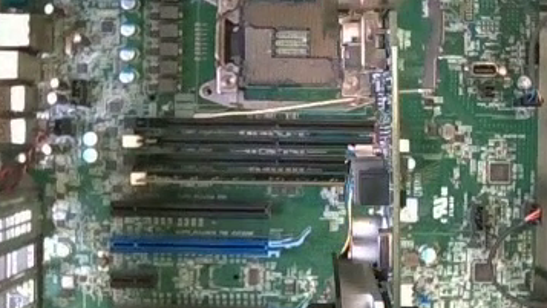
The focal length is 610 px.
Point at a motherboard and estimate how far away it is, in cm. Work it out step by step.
Pixel: (250, 123)
Endpoints: (32, 156), (535, 156)
Apparent size = 535 - 32 = 503 px
Actual size ≈ 28.7 cm
Depth = focal length * actual size / apparent size = 610 * 28.7 / 503 = 34.8 cm
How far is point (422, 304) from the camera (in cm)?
34.6
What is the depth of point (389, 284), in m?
0.141
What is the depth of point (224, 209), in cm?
33.8
